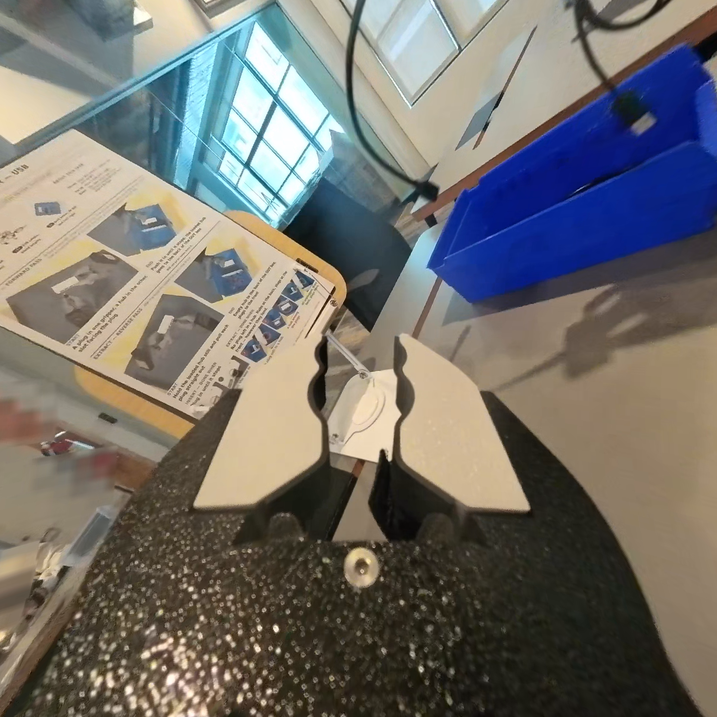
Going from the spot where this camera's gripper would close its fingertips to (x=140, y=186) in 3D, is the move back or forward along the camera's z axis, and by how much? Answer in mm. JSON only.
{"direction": "forward", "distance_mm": 293}

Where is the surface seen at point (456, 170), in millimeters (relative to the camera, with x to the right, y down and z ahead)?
(253, -487, 778)

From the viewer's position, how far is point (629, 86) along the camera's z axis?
0.361m

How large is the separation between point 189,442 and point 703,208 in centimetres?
44.1

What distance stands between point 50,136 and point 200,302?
275.6 centimetres

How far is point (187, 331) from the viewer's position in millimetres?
395

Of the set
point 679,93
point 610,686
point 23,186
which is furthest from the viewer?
point 23,186

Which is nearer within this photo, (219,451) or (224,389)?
(219,451)

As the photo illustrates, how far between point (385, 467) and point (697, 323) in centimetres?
34.1

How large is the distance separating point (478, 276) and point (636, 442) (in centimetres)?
27.9

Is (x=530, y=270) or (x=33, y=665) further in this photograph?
(x=33, y=665)

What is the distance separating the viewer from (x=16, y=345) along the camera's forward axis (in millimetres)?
2678

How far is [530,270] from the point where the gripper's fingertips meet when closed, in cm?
36.0

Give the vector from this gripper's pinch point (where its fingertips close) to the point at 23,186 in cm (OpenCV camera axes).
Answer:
(-42.8, -21.1, 24.0)

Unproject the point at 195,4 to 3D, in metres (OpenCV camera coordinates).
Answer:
(-1.407, -3.062, 2.603)

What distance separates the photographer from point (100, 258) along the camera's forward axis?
0.386 metres

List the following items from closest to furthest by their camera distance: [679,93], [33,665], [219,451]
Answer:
[219,451]
[679,93]
[33,665]

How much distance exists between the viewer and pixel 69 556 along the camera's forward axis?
4.257 feet

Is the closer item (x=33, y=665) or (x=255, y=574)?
(x=255, y=574)

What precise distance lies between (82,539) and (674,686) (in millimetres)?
1954

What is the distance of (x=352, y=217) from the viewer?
4.446ft

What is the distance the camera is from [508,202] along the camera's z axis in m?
0.522

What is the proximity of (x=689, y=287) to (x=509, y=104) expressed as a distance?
0.814 m

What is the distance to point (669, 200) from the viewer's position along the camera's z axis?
0.914 ft

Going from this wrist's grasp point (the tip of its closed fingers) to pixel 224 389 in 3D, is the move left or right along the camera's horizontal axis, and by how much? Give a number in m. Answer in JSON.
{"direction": "left", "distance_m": 0.175}

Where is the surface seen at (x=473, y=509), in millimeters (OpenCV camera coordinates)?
(24, 31, 62)

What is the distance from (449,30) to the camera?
2974 mm
